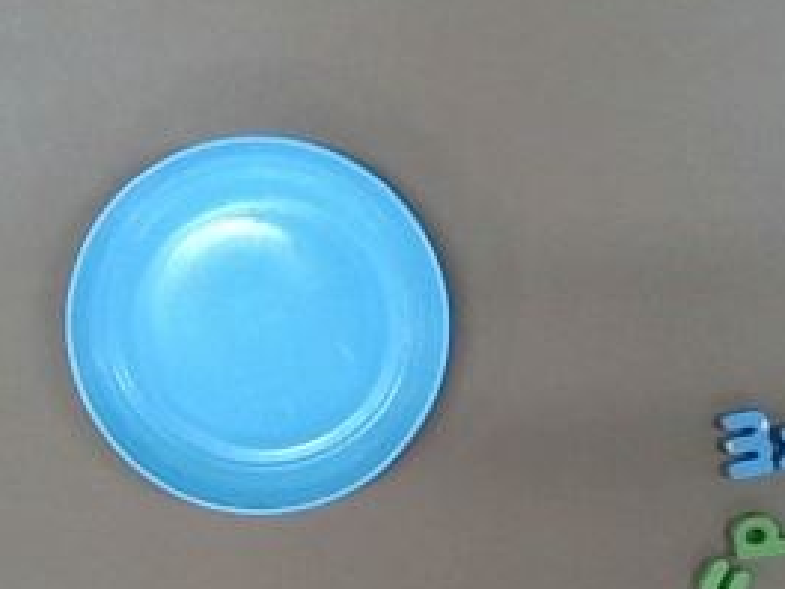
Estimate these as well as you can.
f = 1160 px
depth from camera for the blue plate
Use centimetres.
Answer: Around 62.0 centimeters.
Looking at the blue plate, how wide is it? Use centimetres.
Answer: Approximately 19.9 centimeters.
